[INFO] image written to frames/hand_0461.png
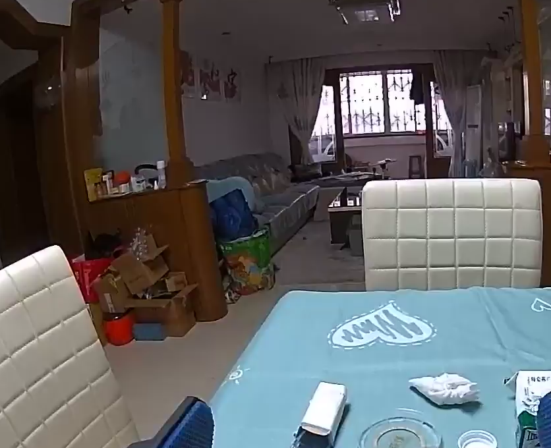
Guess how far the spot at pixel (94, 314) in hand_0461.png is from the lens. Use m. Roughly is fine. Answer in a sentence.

I'd estimate 2.4m.

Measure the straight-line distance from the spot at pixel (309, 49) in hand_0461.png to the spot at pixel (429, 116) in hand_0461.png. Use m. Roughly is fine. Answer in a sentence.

I get 1.9m.

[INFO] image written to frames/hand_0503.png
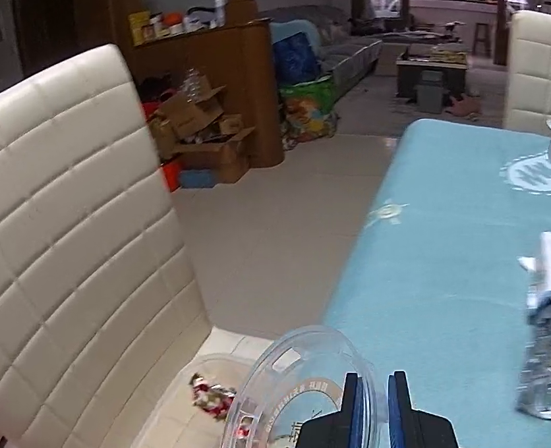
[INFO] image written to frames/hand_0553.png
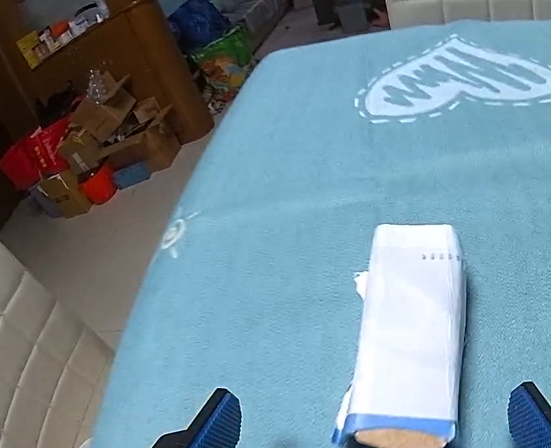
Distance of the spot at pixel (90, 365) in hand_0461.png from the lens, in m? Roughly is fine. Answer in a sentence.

Its depth is about 0.7m.

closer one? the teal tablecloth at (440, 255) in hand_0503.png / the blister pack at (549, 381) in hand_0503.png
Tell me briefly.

Going with the blister pack.

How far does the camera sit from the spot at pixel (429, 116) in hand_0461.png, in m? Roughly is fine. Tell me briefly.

About 4.8m from the camera.

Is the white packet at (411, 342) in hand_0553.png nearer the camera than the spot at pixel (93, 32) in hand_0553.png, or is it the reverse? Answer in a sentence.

That would be the white packet at (411, 342) in hand_0553.png.

